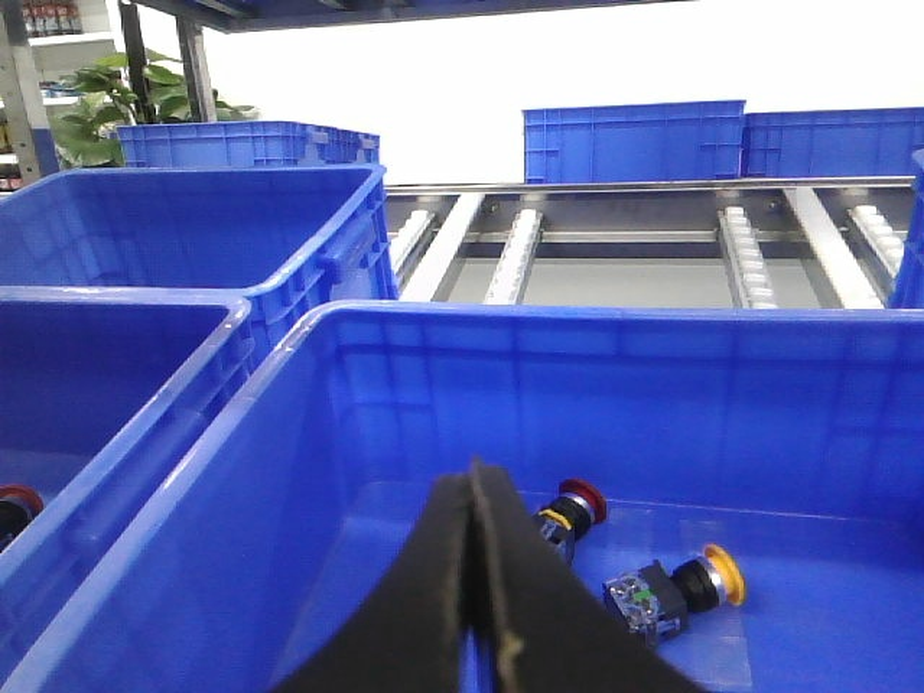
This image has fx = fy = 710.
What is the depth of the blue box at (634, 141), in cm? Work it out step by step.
Real size ≈ 41.5 cm
Edge pixels: (526, 145), (741, 139)
Size in pixels = sqrt((741 - 526)^2 + (145 - 139)^2) = 215 px
Depth = focal length * real size / size in pixels = 710 * 41.5 / 215 = 137.0 cm
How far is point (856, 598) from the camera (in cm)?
44.3
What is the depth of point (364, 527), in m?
0.529
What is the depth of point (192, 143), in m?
1.629
